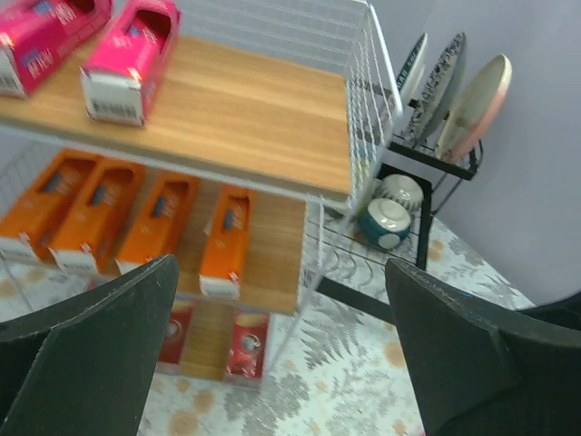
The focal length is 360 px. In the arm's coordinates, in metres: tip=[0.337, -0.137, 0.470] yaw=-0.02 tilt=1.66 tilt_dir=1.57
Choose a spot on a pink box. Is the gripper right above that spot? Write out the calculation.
Pink box: at (122, 73)
Spot straight below the gripper: (266, 305)
Offset right in the picture ≈ -0.101 m
Offset up in the picture ≈ 0.121 m
Picture right, in the arm's axes = (cos(yaw), sin(yaw)) = (cos(-0.02), sin(-0.02)) = (1.000, -0.020)
Picture up, in the arm's axes = (-sin(yaw), cos(yaw)) = (0.020, 1.000)
Move = offset right × picture right + offset up × picture up = -0.101 × (1.000, -0.020) + 0.121 × (0.020, 1.000) = (-0.099, 0.123) m
New position = tip + move = (0.337, -0.137) + (-0.099, 0.123) = (0.238, -0.014) m
Length of the move = √((-0.099)² + 0.123²) = 0.158 m
Lined up (within 0.02 m)? 0.158 ≥ 0.02, so no
